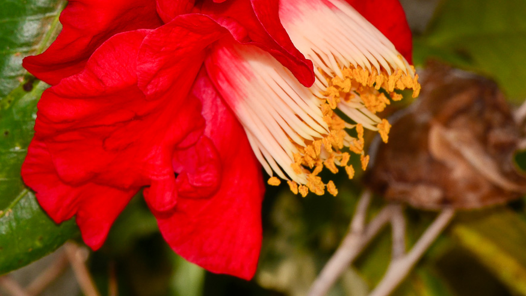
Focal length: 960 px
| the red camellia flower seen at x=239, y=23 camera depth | 17 centimeters. |
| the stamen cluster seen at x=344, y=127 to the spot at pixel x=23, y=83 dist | 6 centimeters. |
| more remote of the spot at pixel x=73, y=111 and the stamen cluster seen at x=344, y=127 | The stamen cluster seen at x=344, y=127. |
